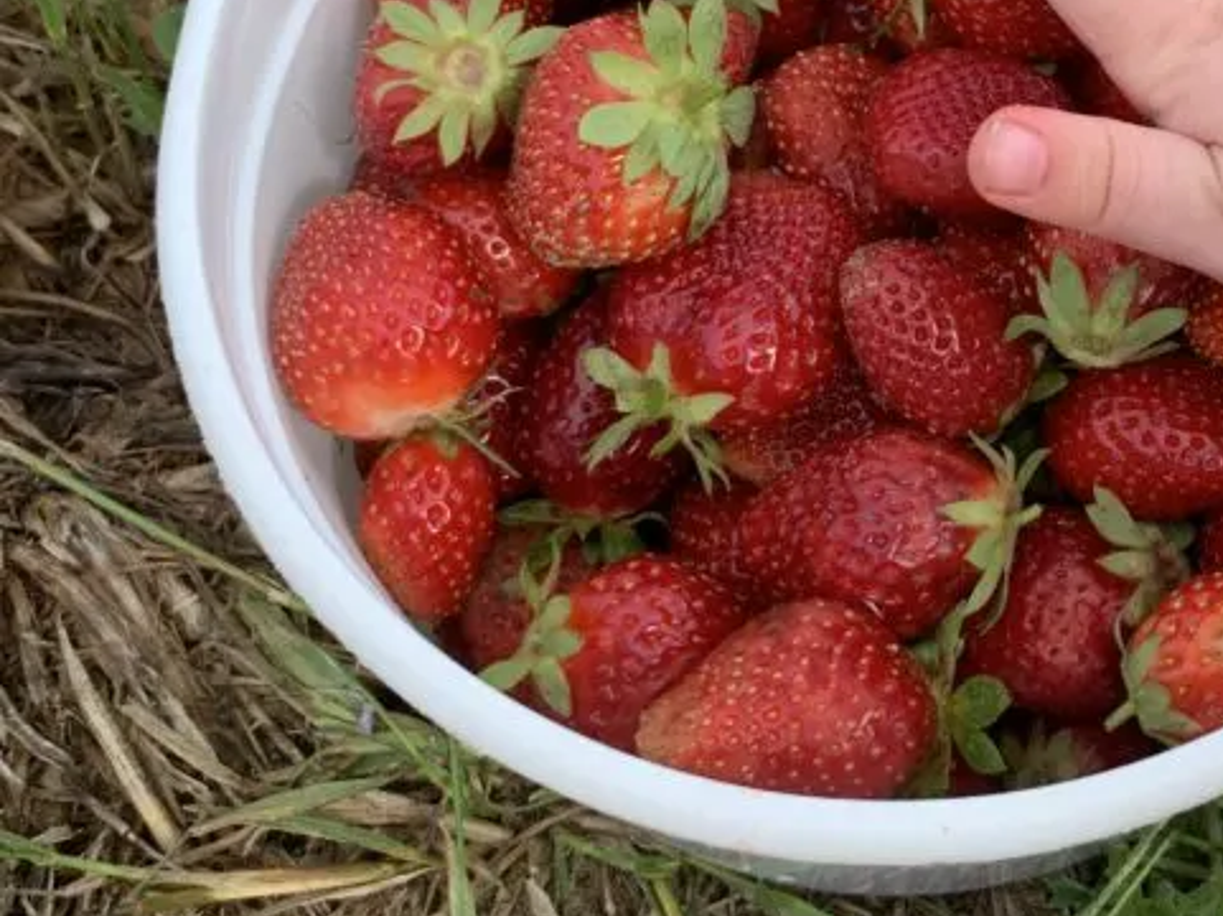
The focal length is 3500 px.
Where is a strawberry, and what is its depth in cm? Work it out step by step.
Location: (799, 706)
Endpoints: (639, 723), (934, 695)
Size in pixels = √((934 - 639)² + (723 - 695)²) = 296 px
Actual size ≈ 4.2 cm
Distance from the camera = focal length × actual size / size in pixels = 3500 × 4.2 / 296 = 49.7 cm
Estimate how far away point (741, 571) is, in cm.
52.4
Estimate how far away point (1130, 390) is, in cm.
51.5
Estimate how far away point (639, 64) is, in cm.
50.9
